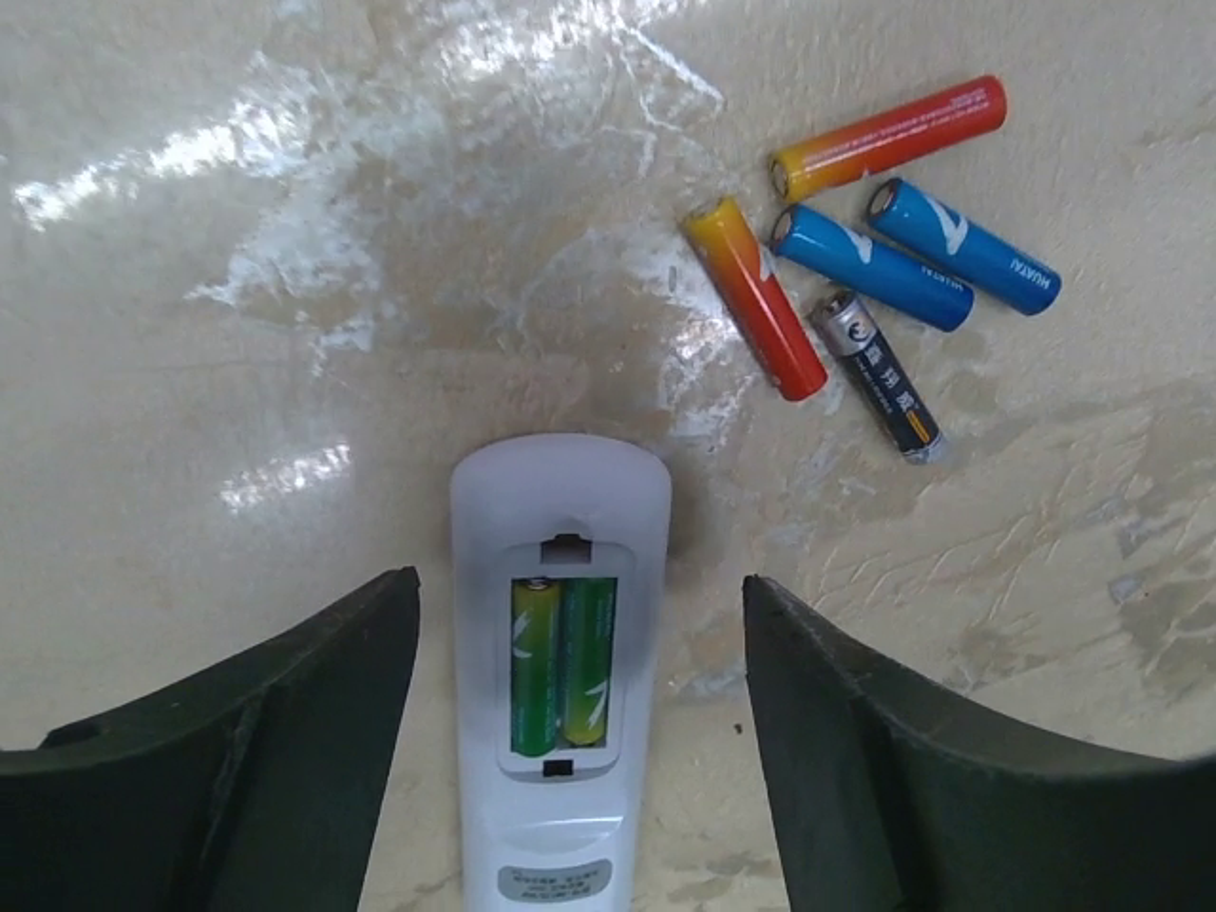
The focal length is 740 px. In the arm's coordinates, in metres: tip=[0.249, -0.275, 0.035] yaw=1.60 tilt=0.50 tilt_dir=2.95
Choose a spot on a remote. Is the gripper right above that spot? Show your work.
Remote: at (555, 513)
Spot straight below the gripper: (578, 581)
Error right in the image ~ -0.005 m
Error up in the image ~ 0.014 m
Image right, in the arm's axes = (cos(yaw), sin(yaw)) = (cos(1.60), sin(1.60)) = (-0.029, 1.000)
Image up, in the arm's axes = (-sin(yaw), cos(yaw)) = (-1.000, -0.029)
Move = error right * image right + error up * image up = -0.005 * (-0.029, 1.000) + 0.014 * (-1.000, -0.029) = (-0.014, -0.005) m
Target = tip + move = (0.249, -0.275) + (-0.014, -0.005) = (0.235, -0.280) m
Distance to move = sqrt((-0.014)**2 + (-0.005)**2) = 0.015 m
Lined up (within 0.02 m)? 0.015 < 0.02, so yes
